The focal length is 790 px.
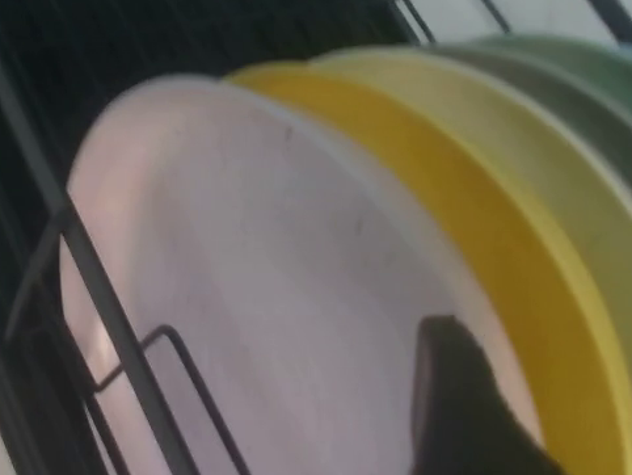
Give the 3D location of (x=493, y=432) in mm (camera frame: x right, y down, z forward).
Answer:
(18, 20, 82)

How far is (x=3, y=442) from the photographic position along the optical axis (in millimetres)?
292

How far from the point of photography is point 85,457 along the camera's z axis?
0.280m

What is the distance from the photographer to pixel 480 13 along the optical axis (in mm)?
497

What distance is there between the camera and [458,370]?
96mm

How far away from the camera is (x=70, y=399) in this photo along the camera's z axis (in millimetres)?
286

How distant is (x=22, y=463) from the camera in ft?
0.912

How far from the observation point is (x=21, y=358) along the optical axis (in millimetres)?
286

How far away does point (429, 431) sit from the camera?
83 millimetres

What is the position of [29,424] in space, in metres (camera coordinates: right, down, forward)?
(-0.103, 0.067, 0.281)

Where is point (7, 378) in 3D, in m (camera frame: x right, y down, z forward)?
(-0.111, 0.051, 0.281)

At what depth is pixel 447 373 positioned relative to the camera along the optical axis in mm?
96
